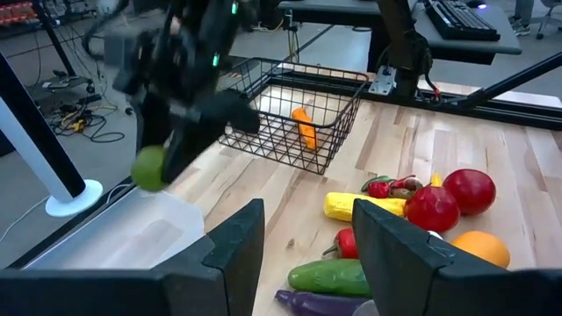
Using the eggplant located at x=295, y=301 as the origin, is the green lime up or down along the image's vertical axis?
Up.

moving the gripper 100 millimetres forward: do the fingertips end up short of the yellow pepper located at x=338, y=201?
Yes.

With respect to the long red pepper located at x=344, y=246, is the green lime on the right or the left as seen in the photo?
Left.

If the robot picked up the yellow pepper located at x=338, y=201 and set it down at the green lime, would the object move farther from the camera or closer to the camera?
Closer.

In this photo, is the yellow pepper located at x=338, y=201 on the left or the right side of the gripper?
Right.

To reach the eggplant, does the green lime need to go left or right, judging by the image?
Right.

